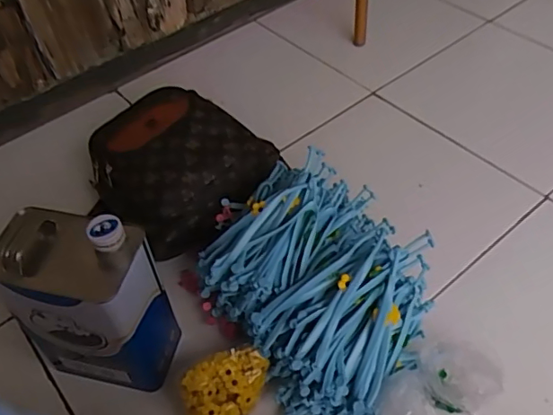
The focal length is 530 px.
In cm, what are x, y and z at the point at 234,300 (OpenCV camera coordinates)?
(-5.5, 12.3, 70.5)

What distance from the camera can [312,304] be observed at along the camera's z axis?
0.666 m

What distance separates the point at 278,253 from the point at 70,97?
0.619 meters

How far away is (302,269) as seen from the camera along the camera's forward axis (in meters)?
0.694

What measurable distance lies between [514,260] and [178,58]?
77.2 cm

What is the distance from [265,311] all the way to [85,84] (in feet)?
2.162

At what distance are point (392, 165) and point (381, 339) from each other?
0.396 meters

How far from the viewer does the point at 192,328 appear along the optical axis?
76.4 centimetres

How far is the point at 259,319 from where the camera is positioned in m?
0.663

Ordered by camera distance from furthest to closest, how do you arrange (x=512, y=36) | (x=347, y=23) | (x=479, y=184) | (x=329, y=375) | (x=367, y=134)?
(x=347, y=23), (x=512, y=36), (x=367, y=134), (x=479, y=184), (x=329, y=375)

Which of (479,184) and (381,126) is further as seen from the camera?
(381,126)

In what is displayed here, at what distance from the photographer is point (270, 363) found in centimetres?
67.5

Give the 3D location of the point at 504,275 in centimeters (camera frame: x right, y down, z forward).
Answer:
(33.9, 10.1, 80.3)

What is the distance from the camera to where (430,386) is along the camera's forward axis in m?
0.682

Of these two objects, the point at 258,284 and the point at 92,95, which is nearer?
the point at 258,284

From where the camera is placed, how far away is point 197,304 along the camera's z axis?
0.786 metres

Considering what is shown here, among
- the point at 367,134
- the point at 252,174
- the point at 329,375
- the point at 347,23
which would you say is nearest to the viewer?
the point at 329,375

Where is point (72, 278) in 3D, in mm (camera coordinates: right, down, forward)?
(-217, 75, 559)

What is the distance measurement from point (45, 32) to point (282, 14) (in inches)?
22.58

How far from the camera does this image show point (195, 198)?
78.0 centimetres

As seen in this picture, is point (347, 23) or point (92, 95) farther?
point (347, 23)

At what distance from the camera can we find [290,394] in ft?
2.213

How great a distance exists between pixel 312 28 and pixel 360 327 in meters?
0.920
